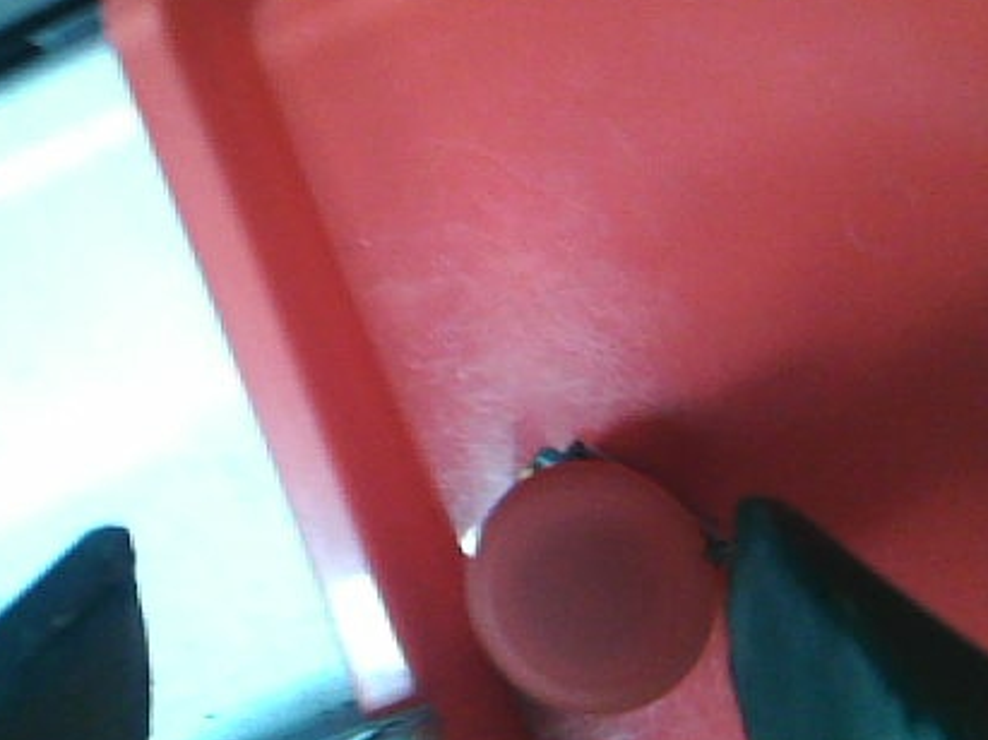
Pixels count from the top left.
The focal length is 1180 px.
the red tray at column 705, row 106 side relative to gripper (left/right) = right
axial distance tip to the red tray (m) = 0.162
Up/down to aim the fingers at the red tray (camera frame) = up
